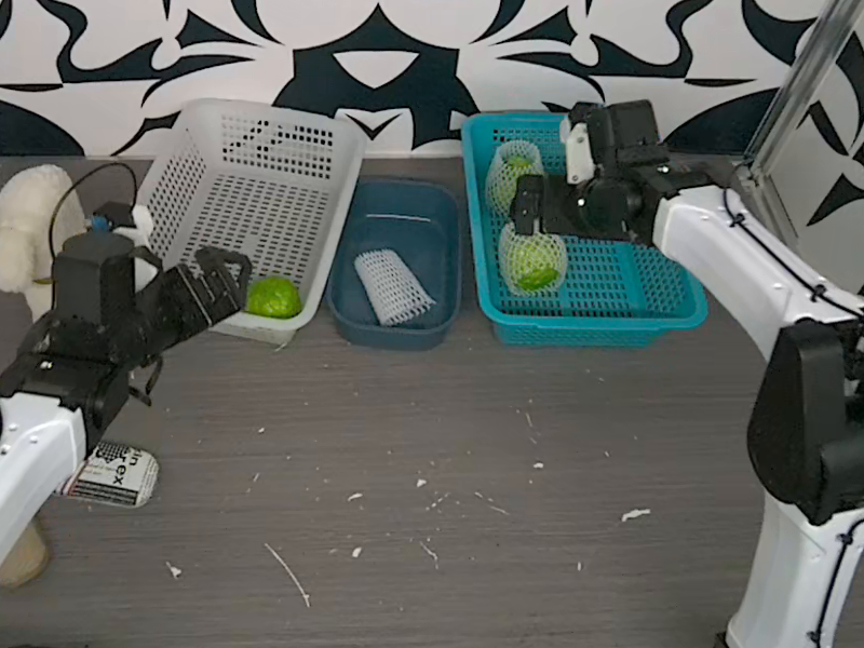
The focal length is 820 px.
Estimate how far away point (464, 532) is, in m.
0.885
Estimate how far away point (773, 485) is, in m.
0.567
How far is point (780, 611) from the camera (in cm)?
61.5
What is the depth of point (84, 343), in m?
0.646
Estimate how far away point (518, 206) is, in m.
0.890
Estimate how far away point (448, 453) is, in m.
0.942
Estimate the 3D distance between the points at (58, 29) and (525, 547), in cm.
87.2
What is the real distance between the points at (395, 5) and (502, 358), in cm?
47.7
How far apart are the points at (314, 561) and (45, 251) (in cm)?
44.2
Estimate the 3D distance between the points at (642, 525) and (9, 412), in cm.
67.2
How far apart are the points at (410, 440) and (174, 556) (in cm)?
29.2
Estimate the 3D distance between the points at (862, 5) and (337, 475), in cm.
87.7
